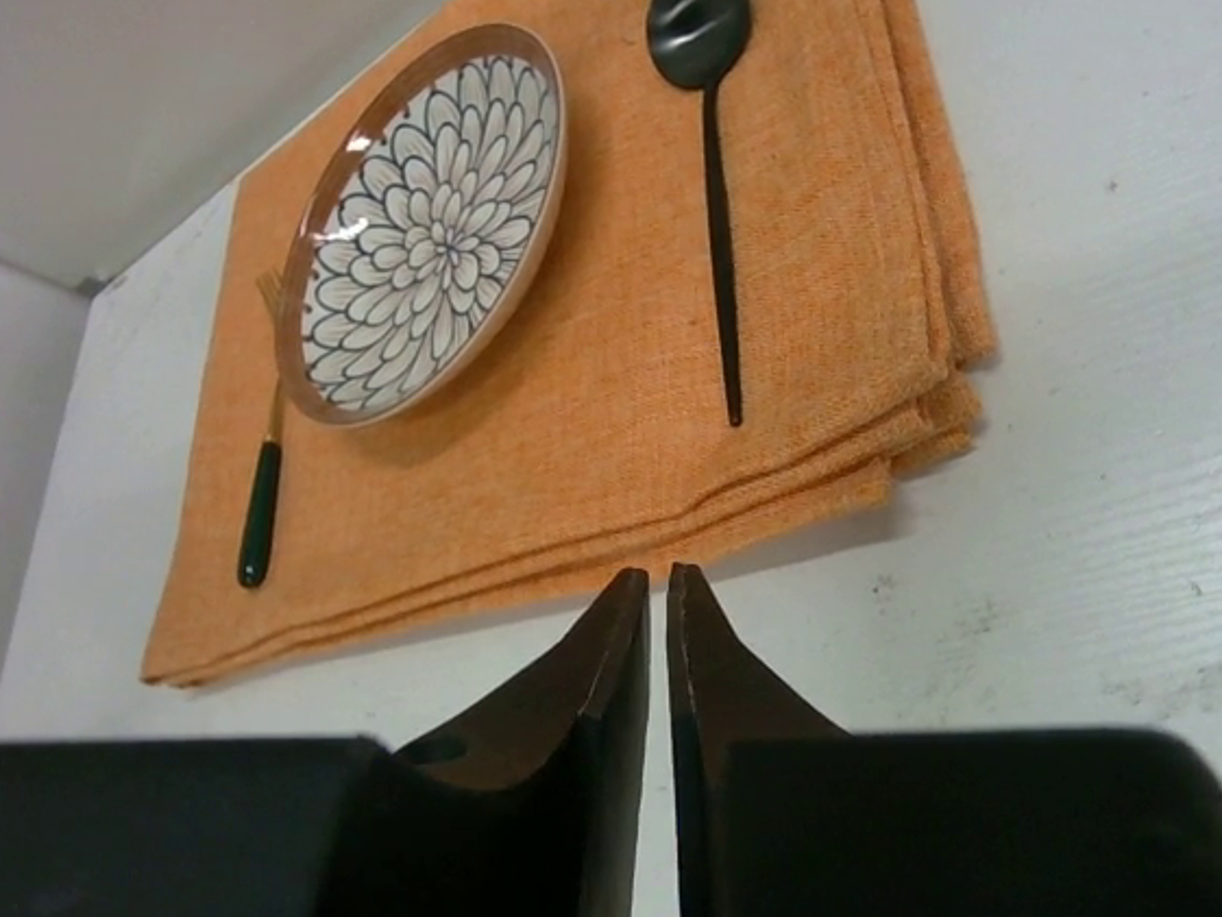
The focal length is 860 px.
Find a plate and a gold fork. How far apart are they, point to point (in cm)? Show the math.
Plate: pixel (417, 249), depth ~ 43.8 cm
Gold fork: pixel (253, 565), depth ~ 43.7 cm
Gap in the image plane ~ 18.2 cm
Depth gap = 43.8 - 43.7 = 0.1 cm
Distance = sqrt(gap in the image plane**2 + depth gap**2) = sqrt(18.2**2 + 0.1**2) = 18.2 cm
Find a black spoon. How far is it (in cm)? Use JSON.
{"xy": [698, 16], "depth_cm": 34.0}
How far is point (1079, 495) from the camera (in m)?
0.230
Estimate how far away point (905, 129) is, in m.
0.272
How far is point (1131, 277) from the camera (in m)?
0.238
